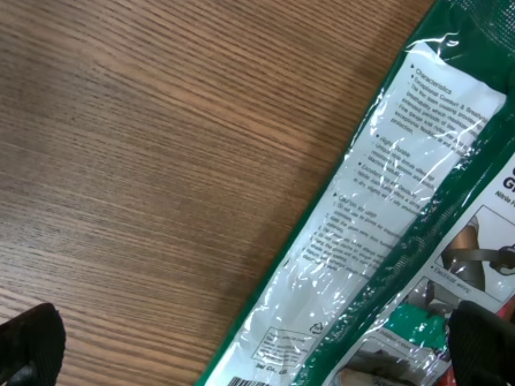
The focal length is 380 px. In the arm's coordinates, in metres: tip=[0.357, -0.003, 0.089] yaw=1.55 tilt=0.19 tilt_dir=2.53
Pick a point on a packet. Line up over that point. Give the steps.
Packet: at (484, 157)
Spot straight below the gripper: (235, 200)
Offset right in the picture: about 0.119 m
Offset up in the picture: about 0.025 m
Picture right, in the arm's axes = (cos(yaw), sin(yaw)) = (cos(1.55), sin(1.55)) = (0.021, 1.000)
Picture up, in the arm's axes = (-sin(yaw), cos(yaw)) = (-1.000, 0.021)
Move = offset right * picture right + offset up * picture up = 0.119 * (0.021, 1.000) + 0.025 * (-1.000, 0.021) = (-0.023, 0.120) m
New position = tip + move = (0.357, -0.003) + (-0.023, 0.120) = (0.334, 0.117) m
Distance to move = sqrt((-0.023)^2 + 0.120^2) = 0.122 m
Lined up before the move (within 0.02 m)? 0.122 >= 0.02, so no
